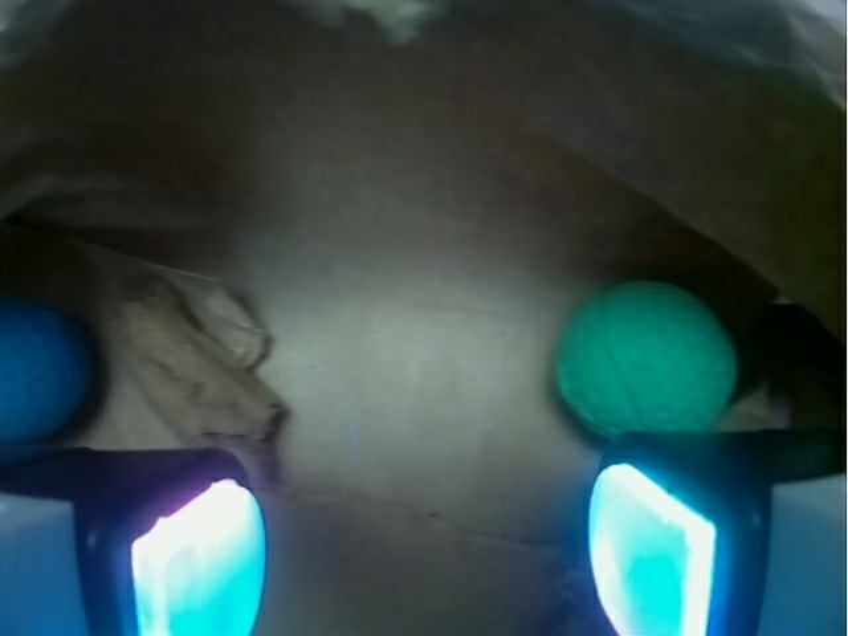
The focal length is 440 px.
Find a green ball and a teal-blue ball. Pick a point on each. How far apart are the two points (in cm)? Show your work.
Green ball: pixel (645, 359), depth ≈ 9.1 cm
Teal-blue ball: pixel (39, 372), depth ≈ 10.5 cm
Gap in the image plane ≈ 14.5 cm
Depth gap = 10.5 − 9.1 = 1.4 cm
Distance = √(gap in the image plane² + depth gap²) = √(14.5² + 1.4²) = 14.6 cm
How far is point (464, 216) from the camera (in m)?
0.123
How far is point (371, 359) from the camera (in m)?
0.131
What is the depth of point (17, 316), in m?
0.107
